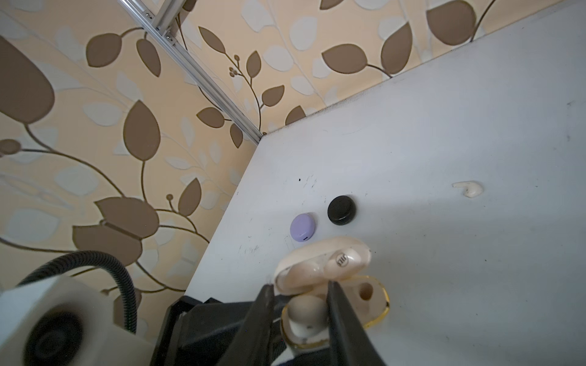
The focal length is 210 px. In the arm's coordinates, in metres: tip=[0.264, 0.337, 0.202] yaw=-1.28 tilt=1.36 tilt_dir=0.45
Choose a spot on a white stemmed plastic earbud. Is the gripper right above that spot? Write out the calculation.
White stemmed plastic earbud: pixel (308, 308)
Where the gripper would land: (303, 297)
Offset right in the picture ≈ 0.002 m
Offset up in the picture ≈ -0.004 m
Picture right, in the arm's axes = (cos(yaw), sin(yaw)) = (cos(-1.28), sin(-1.28)) = (0.287, -0.958)
Picture up, in the arm's axes = (-sin(yaw), cos(yaw)) = (0.958, 0.287)
Move = offset right · picture right + offset up · picture up = 0.002 · (0.287, -0.958) + (-0.004) · (0.958, 0.287) = (-0.003, -0.003) m
Target = tip + move = (0.264, 0.337) + (-0.003, -0.003) = (0.261, 0.334) m
Distance to move = √((-0.003)² + (-0.003)²) = 0.004 m
Lined up (within 0.02 m)? 0.004 < 0.02, so yes
